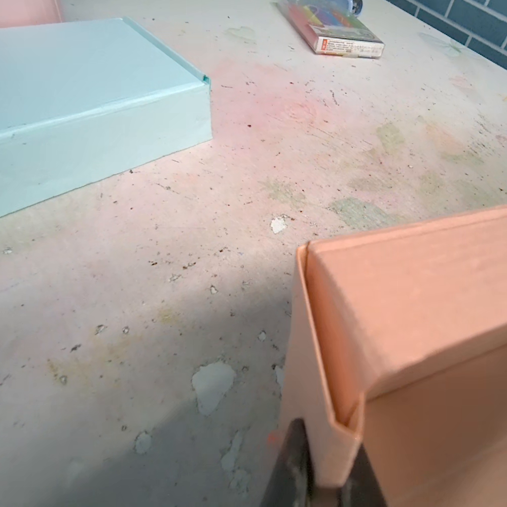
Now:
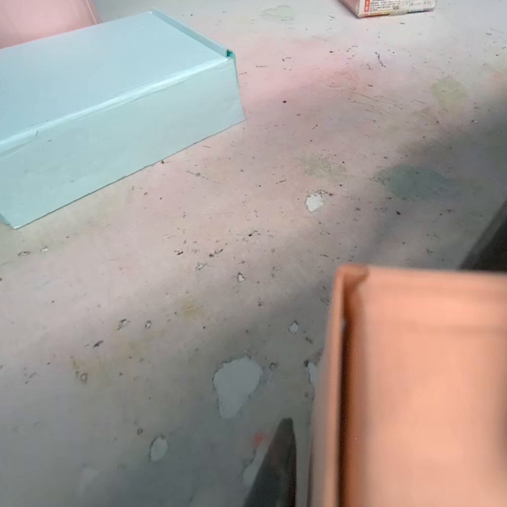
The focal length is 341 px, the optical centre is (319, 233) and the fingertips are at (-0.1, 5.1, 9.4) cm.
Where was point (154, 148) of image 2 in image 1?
[124, 158]
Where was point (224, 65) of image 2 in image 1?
[201, 89]
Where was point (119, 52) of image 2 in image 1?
[93, 59]
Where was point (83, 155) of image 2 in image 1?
[55, 160]
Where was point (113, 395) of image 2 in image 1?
[95, 396]
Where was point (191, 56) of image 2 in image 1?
[168, 75]
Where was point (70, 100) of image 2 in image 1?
[46, 103]
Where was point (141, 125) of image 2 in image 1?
[115, 136]
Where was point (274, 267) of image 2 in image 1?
[243, 282]
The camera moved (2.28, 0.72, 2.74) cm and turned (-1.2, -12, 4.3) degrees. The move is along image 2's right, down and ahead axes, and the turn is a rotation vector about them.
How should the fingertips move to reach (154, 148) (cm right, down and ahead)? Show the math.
Same point in image 1: (124, 158)
Lens distortion: small
Without the rotation = (124, 158) rotated by (1.2, 12, -4.3) degrees = (204, 169)
Shift in x = 204 - 154 = 50 px
Pixels from centre = 204 - 319 = -115 px
Depth = (focal length × move right - pixels from centre × move ahead) / shift = (341 × 2.28 - (-115) × 2.74) / 50 = (777.48 - (-315.1)) / 50 = 1092.58 / 50 = 21.9 cm
Right of the camera ≈ -10.5 cm
Down from the camera ≈ -5.1 cm
From the fingertips = (right, down, depth) - fingertips = (-10.5, -5.1, 21.9) - (-0.1, 5.1, 9.4) = (-10.4, -10.2, 12.5) cm
Would the fingertips close on that exact spot? no
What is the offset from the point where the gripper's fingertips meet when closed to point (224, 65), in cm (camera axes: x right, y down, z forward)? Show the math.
Same point in image 1: (201, 89)
Lens distortion: small
Without the rotation = (201, 89) rotated by (1.2, 12, -4.3) degrees = (266, 94)
Shift in x = 266 - 224 = 42 px
Pixels from centre = 266 - 319 = -53 px
Depth = (focal length × move right - pixels from centre × move ahead) / shift = (341 × 2.28 - (-53) × 2.74) / 42 = (777.48 - (-145.22)) / 42 = 922.7 / 42 = 22.0 cm
Right of the camera ≈ -6.1 cm
Down from the camera ≈ -10.2 cm
From the fingertips = (right, down, depth) - fingertips = (-6.1, -10.2, 22.0) - (-0.1, 5.1, 9.4) = (-6.0, -15.3, 12.6) cm
Would the fingertips close on that exact spot? no
